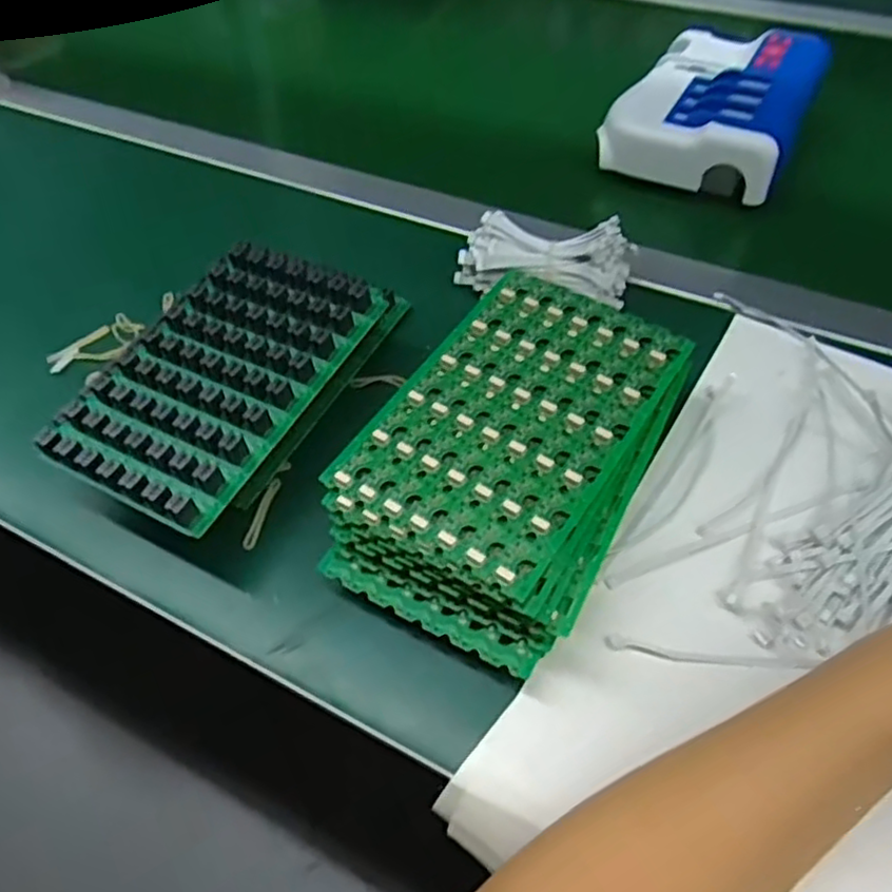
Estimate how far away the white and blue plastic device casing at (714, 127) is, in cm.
59.7
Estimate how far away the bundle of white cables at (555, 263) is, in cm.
49.9
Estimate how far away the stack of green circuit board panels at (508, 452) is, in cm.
39.6
